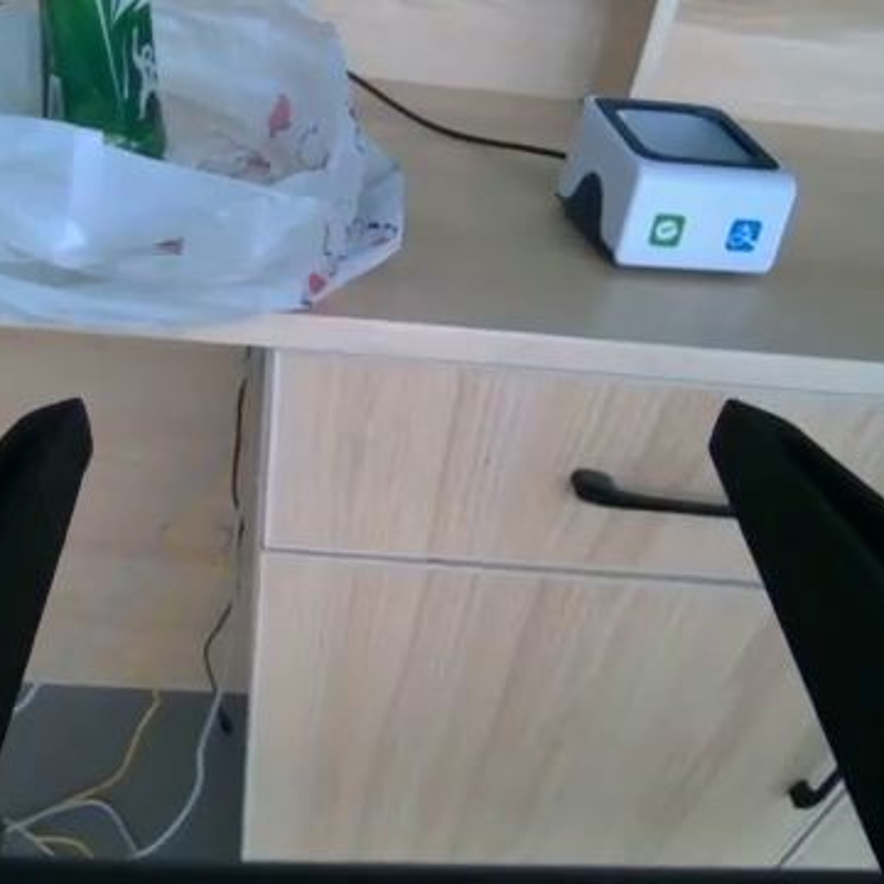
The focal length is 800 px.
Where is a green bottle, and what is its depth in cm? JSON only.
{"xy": [96, 69], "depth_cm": 39.9}
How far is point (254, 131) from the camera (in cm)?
50.9
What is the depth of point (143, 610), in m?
1.10
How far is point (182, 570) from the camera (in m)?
1.05
